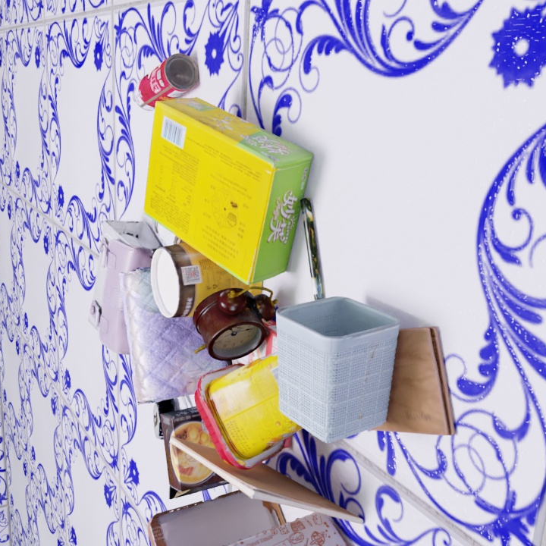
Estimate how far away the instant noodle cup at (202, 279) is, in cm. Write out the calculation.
Endpoints: (151, 286), (250, 286)
Real size ≈ 13.1 cm
Size in pixels = 250 - 151 = 99 px
Focal length ≈ 700 px
Distance = focal length · real size / size in pixels = 700 · 13.1 / 99 = 92.6 cm
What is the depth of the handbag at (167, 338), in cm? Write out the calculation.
Endpoints: (145, 269), (145, 403)
Real size ≈ 19.5 cm
Size in pixels = 403 - 269 = 134 px
Distance = focal length · real size / size in pixels = 700 · 19.5 / 134 = 101.9 cm
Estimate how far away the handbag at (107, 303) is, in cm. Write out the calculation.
Endpoints: (133, 221), (115, 352)
Real size ≈ 22.8 cm
Size in pixels = √((133 - 115)² + (352 - 221)²) = 132 px
Distance = focal length · real size / size in pixels = 700 · 22.8 / 132 = 120.9 cm
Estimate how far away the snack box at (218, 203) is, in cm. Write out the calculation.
Endpoints: (149, 156), (297, 227)
Real size ≈ 19.9 cm
Size in pixels = √((297 - 149)² + (227 - 156)²) = 164 px
Distance = focal length · real size / size in pixels = 700 · 19.9 / 164 = 84.9 cm
